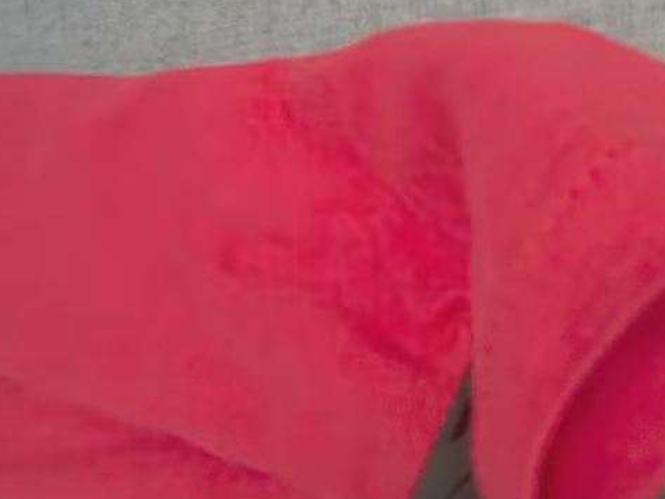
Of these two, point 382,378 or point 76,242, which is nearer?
point 382,378

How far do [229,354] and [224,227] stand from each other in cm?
3.0

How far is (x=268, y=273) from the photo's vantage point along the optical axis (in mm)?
167

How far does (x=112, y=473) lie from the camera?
0.648ft

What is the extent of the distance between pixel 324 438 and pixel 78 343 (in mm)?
77

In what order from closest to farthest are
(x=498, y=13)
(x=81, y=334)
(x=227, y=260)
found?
(x=498, y=13) < (x=227, y=260) < (x=81, y=334)

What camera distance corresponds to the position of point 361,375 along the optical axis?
153 mm

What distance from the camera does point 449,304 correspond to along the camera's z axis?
0.466 feet

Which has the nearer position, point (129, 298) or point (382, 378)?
point (382, 378)

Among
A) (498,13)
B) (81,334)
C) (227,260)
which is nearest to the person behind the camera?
(498,13)

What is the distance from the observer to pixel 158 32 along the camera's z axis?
0.630 ft

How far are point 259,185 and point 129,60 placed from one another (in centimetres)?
5.6

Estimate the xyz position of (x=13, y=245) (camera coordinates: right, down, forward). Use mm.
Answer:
(-83, -1, 211)

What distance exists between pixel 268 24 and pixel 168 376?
89mm

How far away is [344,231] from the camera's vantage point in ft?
0.515

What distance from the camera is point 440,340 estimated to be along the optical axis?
0.471 feet

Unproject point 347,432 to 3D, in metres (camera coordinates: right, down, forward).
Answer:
(0.003, 0.041, 0.154)

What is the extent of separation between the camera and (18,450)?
0.703ft

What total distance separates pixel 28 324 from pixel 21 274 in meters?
0.014

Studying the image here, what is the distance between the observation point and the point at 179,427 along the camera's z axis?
18.2 cm

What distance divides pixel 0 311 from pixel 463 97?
0.150 metres

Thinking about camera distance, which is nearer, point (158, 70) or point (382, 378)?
point (382, 378)

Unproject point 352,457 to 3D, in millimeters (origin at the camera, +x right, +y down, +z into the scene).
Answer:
(4, 46, 154)
